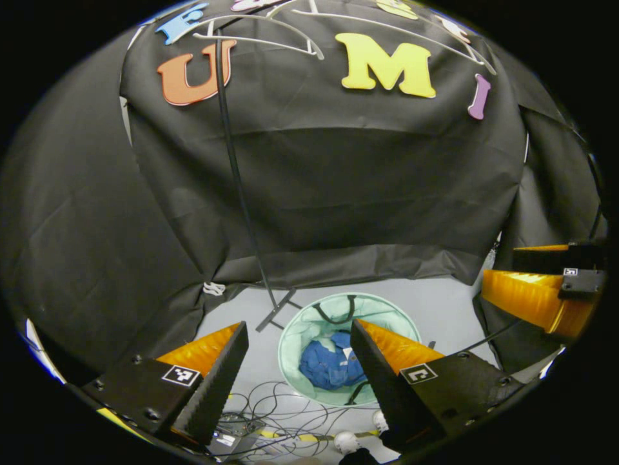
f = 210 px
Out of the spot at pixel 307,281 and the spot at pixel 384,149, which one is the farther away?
The spot at pixel 307,281.
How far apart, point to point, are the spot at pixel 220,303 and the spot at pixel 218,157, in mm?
About 920mm.
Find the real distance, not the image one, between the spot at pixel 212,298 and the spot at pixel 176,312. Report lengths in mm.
About 247mm.
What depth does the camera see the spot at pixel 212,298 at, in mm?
About 1064mm.
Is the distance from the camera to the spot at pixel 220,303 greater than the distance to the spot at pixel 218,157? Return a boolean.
True
